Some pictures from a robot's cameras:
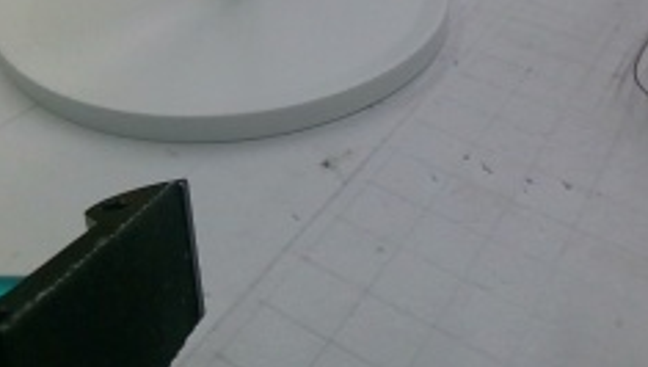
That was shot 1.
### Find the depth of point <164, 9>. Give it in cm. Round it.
28 cm.

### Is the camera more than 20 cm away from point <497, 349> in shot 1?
Nope.

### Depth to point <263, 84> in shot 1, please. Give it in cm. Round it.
24 cm.

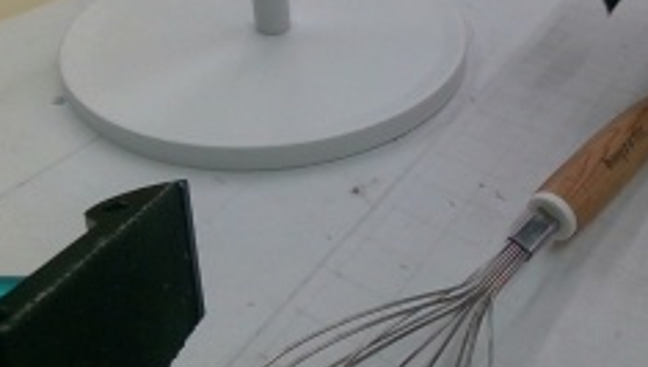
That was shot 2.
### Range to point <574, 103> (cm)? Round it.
29 cm.

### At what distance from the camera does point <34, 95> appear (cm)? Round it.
31 cm.

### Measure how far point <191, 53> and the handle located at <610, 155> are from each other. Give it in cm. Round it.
21 cm.

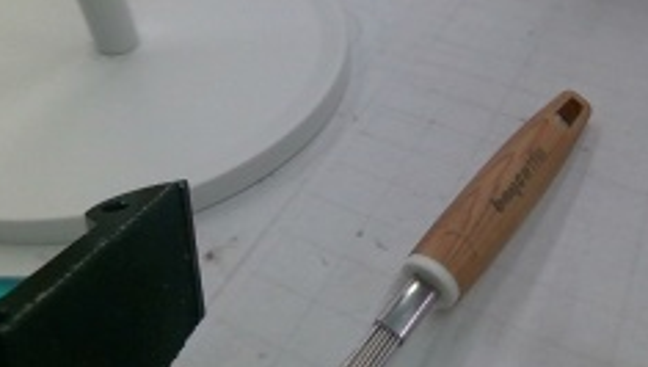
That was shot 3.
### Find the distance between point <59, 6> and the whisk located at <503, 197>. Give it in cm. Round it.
24 cm.

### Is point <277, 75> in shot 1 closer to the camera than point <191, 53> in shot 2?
Yep.

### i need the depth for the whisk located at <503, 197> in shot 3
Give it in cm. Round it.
20 cm.

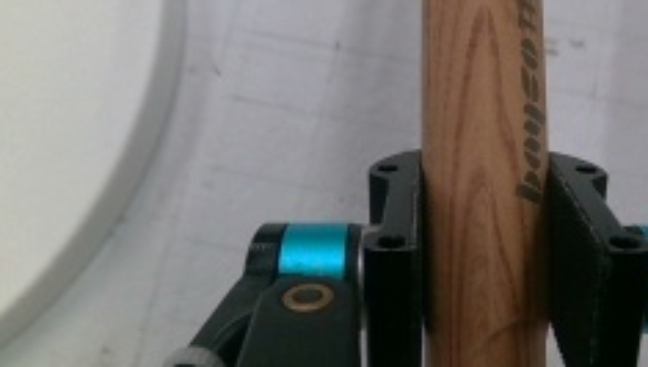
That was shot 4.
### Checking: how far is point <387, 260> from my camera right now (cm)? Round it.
7 cm.

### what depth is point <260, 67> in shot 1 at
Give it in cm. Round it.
25 cm.

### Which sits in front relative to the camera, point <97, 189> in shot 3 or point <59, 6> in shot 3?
Point <97, 189> in shot 3.

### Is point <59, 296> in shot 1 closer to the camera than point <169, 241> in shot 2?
Yep.

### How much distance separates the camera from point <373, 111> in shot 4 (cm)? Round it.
16 cm.

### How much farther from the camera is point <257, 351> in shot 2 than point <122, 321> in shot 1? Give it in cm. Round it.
11 cm.

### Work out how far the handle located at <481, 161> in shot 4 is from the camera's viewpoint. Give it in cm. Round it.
8 cm.

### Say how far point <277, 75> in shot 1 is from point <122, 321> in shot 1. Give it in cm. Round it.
17 cm.

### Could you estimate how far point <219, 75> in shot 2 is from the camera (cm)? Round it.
29 cm.

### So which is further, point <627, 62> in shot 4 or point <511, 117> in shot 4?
Point <627, 62> in shot 4.

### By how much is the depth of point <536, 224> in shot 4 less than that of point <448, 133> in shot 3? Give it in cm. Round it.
17 cm.

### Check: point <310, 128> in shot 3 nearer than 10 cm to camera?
Nope.

